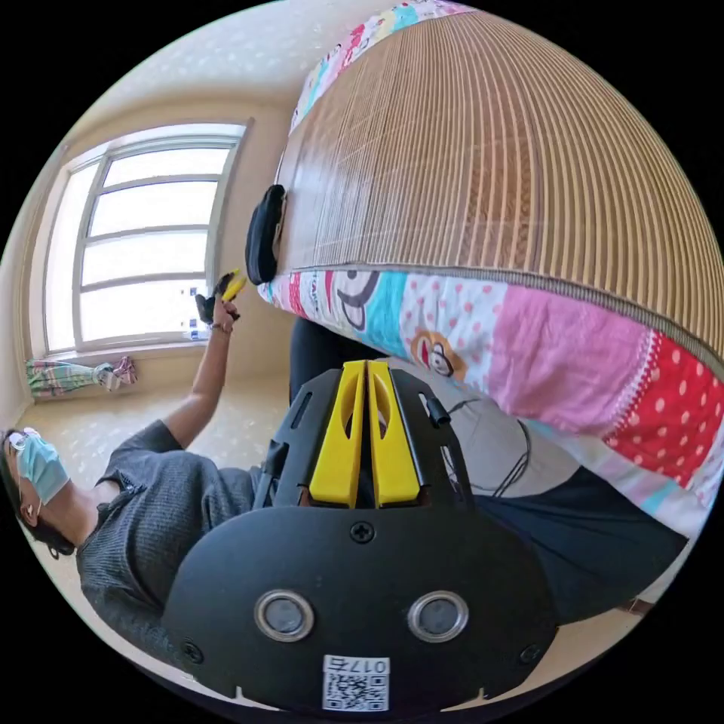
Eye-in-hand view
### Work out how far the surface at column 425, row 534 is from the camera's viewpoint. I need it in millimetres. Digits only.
42

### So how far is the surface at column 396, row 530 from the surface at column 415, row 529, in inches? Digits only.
0.2

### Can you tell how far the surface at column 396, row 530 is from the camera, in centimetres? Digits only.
4.4

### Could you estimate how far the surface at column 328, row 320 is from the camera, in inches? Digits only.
18.0

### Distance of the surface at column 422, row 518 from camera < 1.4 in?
No

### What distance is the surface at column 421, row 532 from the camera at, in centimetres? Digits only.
4.3

